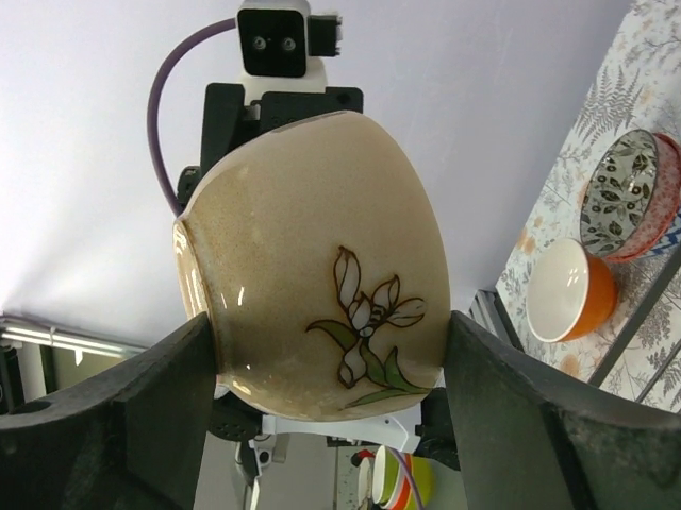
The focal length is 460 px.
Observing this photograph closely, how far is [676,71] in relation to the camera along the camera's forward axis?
47.4 cm

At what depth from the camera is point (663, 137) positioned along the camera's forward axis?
391 millimetres

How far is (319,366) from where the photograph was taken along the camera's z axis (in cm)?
13.0

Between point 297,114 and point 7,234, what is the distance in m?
0.817

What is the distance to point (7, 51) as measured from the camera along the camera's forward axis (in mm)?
672

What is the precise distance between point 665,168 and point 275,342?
374mm

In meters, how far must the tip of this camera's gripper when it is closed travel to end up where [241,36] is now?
0.206

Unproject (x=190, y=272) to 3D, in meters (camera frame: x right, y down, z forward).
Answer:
(-0.045, 0.005, 0.138)

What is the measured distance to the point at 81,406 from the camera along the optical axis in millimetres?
71

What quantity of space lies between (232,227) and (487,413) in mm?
81

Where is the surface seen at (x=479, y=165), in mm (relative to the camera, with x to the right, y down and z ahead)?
(222, -144, 740)

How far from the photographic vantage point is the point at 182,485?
0.097m

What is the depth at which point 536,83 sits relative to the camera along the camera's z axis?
0.675 m

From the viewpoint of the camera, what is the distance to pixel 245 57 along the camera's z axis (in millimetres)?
284

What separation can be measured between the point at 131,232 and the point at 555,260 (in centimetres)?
69.1

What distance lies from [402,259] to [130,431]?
0.081 meters

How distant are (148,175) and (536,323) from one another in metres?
0.634

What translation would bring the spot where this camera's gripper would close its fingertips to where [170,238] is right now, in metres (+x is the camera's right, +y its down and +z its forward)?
(-0.305, -0.050, 0.679)

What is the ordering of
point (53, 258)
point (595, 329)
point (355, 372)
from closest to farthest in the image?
1. point (355, 372)
2. point (595, 329)
3. point (53, 258)

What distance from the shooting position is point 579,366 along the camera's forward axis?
0.527 metres

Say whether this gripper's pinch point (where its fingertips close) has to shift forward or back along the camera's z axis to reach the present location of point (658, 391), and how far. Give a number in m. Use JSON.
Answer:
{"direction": "forward", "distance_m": 0.262}

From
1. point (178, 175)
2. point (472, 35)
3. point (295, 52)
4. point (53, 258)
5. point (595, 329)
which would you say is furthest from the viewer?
point (53, 258)

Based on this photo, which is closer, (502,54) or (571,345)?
(571,345)

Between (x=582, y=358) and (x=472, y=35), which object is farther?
(x=472, y=35)

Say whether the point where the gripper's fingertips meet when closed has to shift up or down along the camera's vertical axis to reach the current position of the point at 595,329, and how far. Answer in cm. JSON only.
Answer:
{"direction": "down", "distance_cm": 6.4}

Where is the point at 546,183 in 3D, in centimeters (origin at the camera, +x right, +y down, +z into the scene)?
(30.9, -10.8, 69.4)

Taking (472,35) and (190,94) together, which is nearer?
(472,35)
